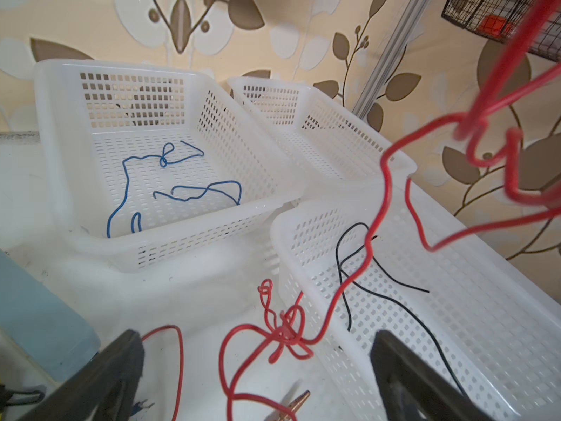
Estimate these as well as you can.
[request] camera distance: pixel x=498, y=25 less than pixel x=206, y=181?
[reply] No
[request] Need to know the nearer one: pixel x=267, y=139 or pixel x=165, y=99.
[reply] Pixel x=267, y=139
[request] What distance is pixel x=151, y=383 from the camera at?
[reply] Roughly 20.4 cm
